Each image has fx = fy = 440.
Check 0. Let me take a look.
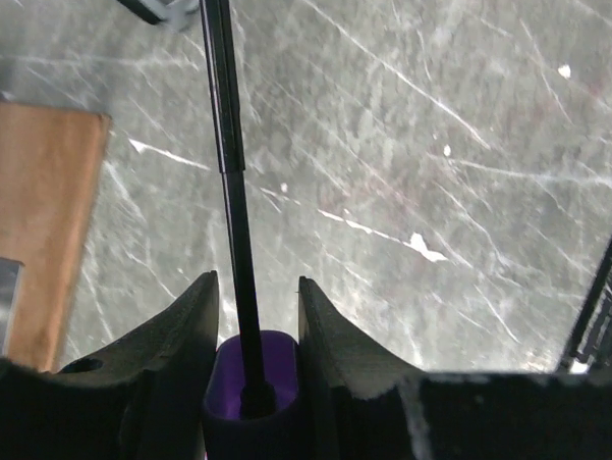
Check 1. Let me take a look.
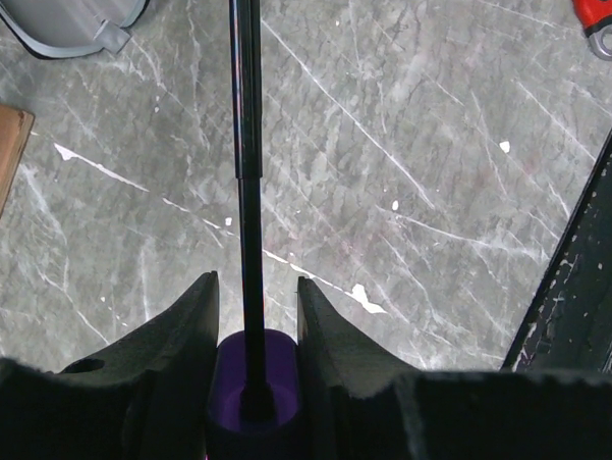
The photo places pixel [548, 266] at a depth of 37.4 centimeters.
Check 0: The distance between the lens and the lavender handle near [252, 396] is 11.9 centimeters.
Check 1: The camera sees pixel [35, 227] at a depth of 37.7 centimeters.
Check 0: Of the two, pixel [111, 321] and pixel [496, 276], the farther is pixel [111, 321].
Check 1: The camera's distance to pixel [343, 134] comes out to 38.6 centimeters.
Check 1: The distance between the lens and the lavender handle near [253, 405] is 11.0 centimeters.
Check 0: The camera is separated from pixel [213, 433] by 10.6 centimeters.
